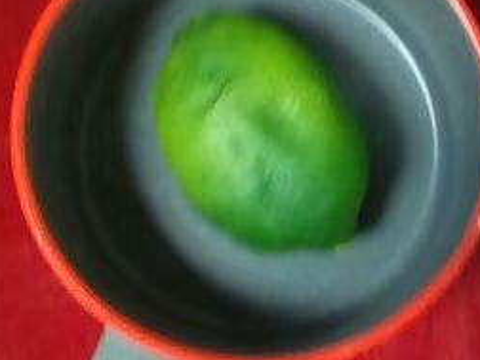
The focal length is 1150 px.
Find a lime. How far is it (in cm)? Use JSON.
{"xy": [265, 151], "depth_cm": 34.2}
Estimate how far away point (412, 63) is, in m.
0.405
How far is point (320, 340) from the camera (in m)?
0.360
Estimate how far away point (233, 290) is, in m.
0.405
